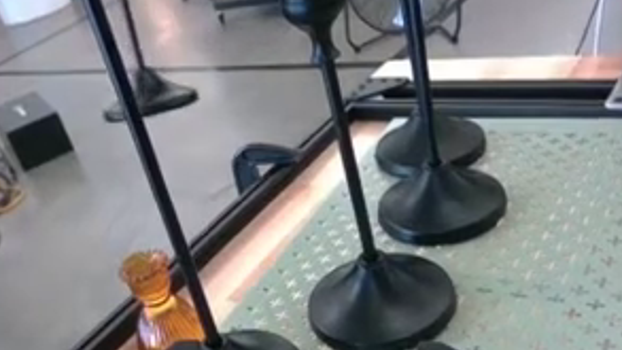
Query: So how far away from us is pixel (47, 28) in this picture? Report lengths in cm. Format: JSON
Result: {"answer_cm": 519}
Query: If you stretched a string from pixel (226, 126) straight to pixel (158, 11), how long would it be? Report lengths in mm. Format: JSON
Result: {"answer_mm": 2116}
